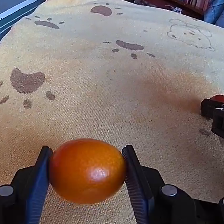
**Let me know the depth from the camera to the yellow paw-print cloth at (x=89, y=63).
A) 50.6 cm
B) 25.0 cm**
B)

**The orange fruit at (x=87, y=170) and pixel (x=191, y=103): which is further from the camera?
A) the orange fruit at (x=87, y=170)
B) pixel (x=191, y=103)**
B)

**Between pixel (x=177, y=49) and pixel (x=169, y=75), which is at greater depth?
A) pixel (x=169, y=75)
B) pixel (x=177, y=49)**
B)

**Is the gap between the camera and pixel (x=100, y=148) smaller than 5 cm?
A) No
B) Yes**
A)

